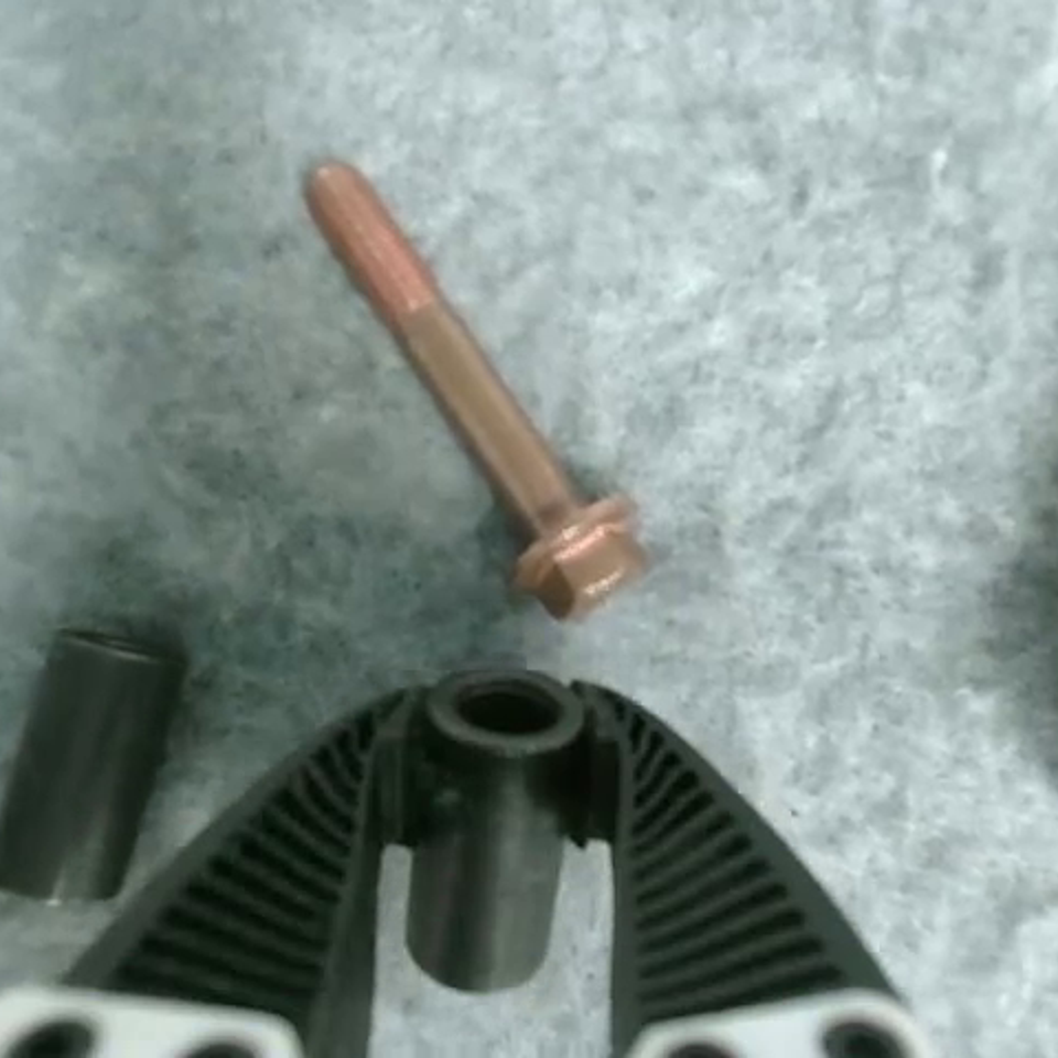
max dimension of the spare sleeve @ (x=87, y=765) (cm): 4
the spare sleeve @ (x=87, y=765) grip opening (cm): 2
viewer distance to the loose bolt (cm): 14
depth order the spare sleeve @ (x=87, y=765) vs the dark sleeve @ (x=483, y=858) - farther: spare sleeve
